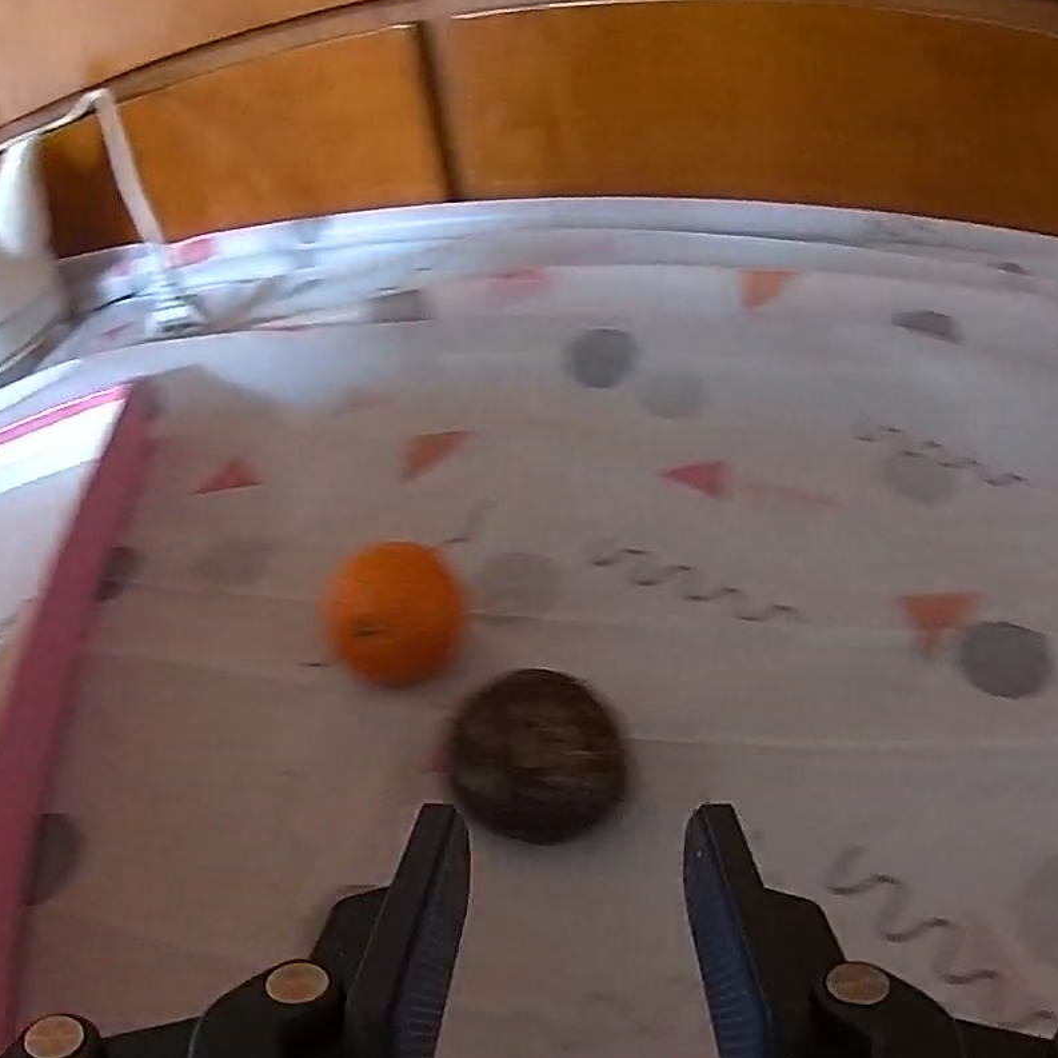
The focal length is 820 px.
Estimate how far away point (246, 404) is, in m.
0.338
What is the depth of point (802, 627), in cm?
22.8
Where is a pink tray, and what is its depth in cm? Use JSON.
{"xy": [38, 730], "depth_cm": 19.8}
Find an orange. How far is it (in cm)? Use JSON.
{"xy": [391, 609], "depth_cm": 20.7}
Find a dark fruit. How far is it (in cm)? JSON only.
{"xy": [543, 755], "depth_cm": 18.2}
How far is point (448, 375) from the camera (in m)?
0.337
